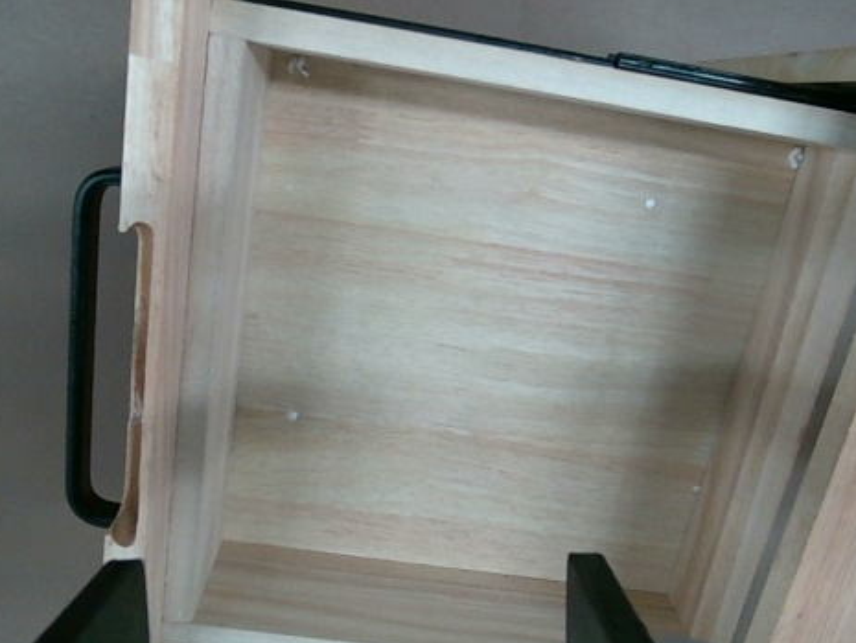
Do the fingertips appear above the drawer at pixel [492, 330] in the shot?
No.

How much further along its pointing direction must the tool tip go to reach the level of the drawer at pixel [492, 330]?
~21 cm.

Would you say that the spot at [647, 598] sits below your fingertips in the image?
Yes.

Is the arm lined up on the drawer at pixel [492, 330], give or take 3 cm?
No.

